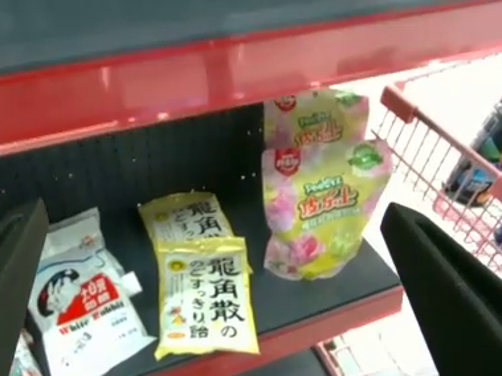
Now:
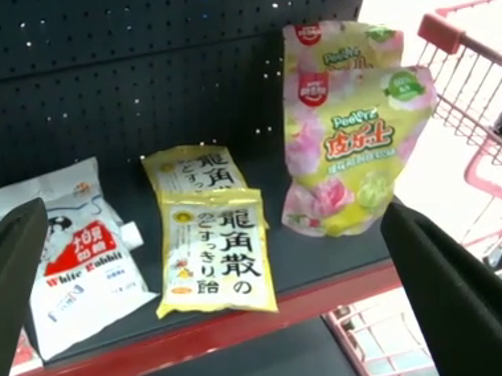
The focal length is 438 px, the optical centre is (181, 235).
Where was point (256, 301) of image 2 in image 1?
[240, 344]
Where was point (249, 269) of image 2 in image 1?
[235, 314]
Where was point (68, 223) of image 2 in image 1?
[75, 275]
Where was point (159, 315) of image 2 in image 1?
[157, 358]
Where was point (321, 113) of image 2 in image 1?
[294, 181]
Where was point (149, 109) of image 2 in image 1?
[144, 164]
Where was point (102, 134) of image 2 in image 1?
[102, 187]
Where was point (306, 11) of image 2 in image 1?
hidden
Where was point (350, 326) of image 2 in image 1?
[331, 346]
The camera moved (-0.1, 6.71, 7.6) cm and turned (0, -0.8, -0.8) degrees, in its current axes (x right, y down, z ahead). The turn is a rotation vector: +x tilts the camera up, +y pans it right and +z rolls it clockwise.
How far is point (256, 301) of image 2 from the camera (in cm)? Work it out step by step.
Match in image 1: (240, 344)
Lens distortion: small
With the camera's turn undone = (240, 344) rotated by (0, 0.8, 0.8) degrees = (245, 345)
Parallax in y = 345 - 301 = 44 px
Pixels from centre = 345 - 235 = 110 px
Depth = (focal length * move down - pixels from centre * move ahead) / parallax = (438 * 6.71 - 110 * 7.6) / 44 = (2938.98 - 836) / 44 = 2102.98 / 44 = 47.8 cm
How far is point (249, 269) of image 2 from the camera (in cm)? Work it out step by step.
Match in image 1: (235, 314)
Lens distortion: small
With the camera's turn undone = (235, 314) rotated by (0, 0.8, 0.8) degrees = (240, 315)
Parallax in y = 315 - 269 = 46 px
Pixels from centre = 315 - 235 = 80 px
Depth = (focal length * move down - pixels from centre * move ahead) / parallax = (438 * 6.71 - 80 * 7.6) / 46 = (2938.98 - 608) / 46 = 2330.98 / 46 = 50.7 cm
